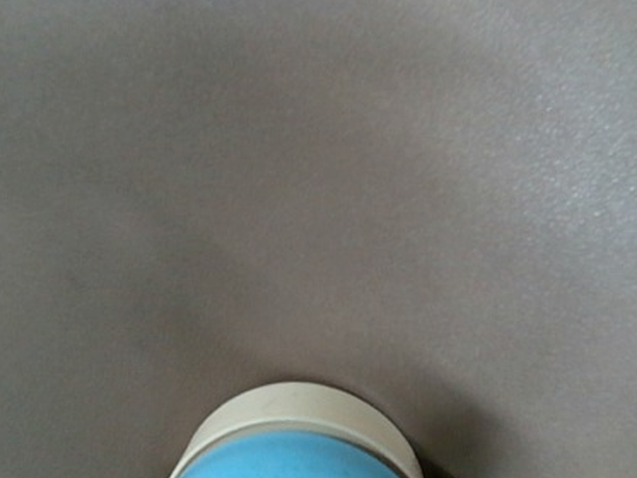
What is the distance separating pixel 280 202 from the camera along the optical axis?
13.8 cm

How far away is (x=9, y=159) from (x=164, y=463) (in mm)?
76

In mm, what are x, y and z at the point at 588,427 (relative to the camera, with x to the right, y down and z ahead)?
(60, 42, 142)

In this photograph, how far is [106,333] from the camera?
0.147m

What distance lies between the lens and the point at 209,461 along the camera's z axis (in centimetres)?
12.8

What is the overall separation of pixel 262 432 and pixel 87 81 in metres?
0.079

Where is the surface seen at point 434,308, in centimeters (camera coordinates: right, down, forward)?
(2.5, 1.5, 13.9)

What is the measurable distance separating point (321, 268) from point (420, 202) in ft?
0.082

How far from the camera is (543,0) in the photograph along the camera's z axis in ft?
0.413

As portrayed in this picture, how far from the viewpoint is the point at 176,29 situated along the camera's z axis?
0.133 metres

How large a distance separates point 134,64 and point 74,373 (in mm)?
69

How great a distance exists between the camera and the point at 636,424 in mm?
140

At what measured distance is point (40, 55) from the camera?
0.136 meters

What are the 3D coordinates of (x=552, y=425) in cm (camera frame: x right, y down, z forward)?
(5.2, 4.1, 14.2)

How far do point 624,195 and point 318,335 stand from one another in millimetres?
69

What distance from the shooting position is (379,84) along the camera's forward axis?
13.2 centimetres

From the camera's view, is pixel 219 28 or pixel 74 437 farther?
pixel 74 437

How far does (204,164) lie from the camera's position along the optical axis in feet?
0.452

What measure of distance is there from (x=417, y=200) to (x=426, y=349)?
0.032 m
